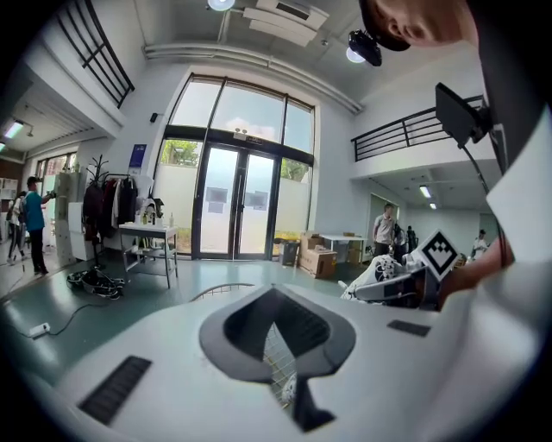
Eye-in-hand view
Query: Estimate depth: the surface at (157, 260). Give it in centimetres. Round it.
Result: It's roughly 191 centimetres from the lens.
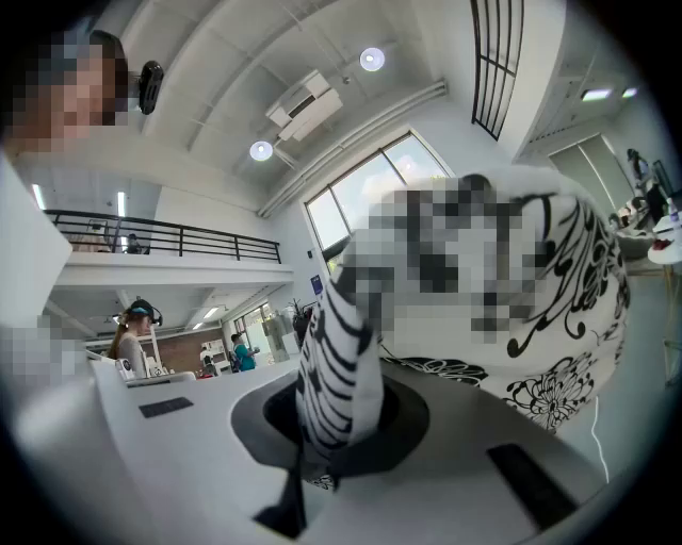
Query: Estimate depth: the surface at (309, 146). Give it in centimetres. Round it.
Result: It's roughly 398 centimetres from the lens.
